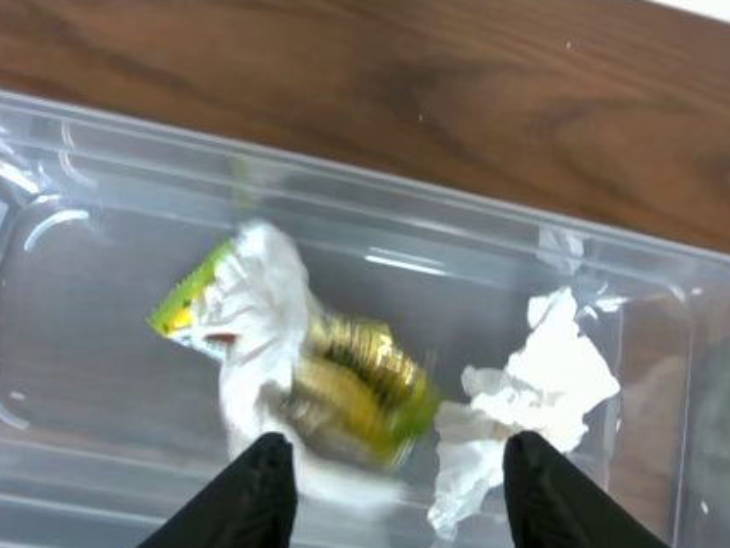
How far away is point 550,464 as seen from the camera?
7.7 cm

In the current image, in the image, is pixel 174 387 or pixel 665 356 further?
pixel 665 356

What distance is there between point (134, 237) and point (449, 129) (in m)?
0.17

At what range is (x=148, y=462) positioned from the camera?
0.26 meters

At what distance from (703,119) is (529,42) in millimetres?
117

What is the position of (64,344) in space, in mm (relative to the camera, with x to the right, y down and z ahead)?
(-138, 32, 264)

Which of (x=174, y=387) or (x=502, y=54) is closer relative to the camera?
(x=174, y=387)

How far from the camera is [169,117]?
28.8 centimetres

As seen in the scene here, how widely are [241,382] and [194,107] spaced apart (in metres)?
0.16

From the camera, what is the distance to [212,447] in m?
0.27

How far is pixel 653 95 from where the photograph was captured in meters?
0.32

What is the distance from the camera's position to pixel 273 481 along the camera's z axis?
3.28 inches

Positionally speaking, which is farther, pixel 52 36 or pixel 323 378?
pixel 52 36

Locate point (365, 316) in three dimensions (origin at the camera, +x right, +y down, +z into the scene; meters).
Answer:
(0.000, 0.021, 0.280)

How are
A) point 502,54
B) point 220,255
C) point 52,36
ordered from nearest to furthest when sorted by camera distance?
point 220,255, point 52,36, point 502,54

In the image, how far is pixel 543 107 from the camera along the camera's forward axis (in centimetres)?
31.5

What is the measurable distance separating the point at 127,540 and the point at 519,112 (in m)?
0.29

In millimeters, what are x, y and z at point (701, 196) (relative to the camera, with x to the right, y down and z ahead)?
(199, -46, 318)

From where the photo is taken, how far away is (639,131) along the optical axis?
32.0cm

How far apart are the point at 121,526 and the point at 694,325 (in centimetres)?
30.8

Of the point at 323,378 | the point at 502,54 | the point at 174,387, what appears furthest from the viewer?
the point at 502,54

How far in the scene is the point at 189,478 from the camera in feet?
0.86

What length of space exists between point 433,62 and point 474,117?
0.128ft
